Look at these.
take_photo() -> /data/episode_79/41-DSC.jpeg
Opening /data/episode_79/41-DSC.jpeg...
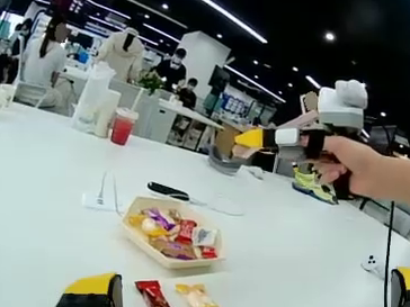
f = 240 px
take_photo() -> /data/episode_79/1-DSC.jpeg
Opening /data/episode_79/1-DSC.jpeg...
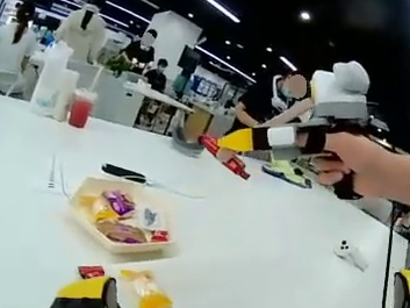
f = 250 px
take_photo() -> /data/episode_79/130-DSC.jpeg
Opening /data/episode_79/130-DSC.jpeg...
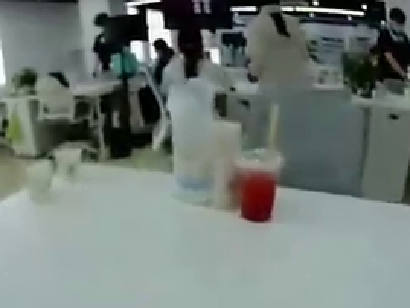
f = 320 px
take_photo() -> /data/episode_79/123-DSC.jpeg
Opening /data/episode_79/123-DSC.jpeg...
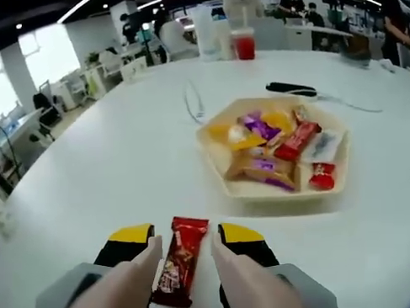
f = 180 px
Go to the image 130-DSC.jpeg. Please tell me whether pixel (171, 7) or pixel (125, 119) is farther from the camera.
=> That would be pixel (125, 119).
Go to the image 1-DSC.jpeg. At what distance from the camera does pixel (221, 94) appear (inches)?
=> I'd say 220.9 inches.
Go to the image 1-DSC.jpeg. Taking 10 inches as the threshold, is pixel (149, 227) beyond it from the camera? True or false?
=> true
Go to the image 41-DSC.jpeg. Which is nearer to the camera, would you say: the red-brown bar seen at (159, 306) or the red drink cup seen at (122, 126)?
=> Going with the red-brown bar.
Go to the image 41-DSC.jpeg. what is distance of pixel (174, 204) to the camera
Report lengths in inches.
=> Close to 21.3 inches.
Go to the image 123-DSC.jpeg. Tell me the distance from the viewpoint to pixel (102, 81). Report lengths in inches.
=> I'd say 114.8 inches.
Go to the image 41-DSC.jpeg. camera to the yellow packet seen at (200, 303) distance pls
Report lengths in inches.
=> About 11.4 inches.
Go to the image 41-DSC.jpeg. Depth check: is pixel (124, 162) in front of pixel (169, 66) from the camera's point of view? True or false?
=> true
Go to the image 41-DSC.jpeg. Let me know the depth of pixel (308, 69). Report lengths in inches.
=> It's about 190.5 inches away.
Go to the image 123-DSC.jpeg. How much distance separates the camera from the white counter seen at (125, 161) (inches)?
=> About 11.1 inches from the camera.
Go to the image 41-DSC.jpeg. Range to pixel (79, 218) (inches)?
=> Close to 15.1 inches.
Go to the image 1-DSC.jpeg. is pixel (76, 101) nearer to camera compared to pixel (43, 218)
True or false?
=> false
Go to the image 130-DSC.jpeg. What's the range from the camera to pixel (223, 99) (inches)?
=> Pixel (223, 99) sits about 81.7 inches away.
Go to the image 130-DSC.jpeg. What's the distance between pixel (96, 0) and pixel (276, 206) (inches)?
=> I get 239.2 inches.
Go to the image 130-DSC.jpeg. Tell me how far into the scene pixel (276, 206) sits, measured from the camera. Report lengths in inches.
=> Maybe 27.2 inches.
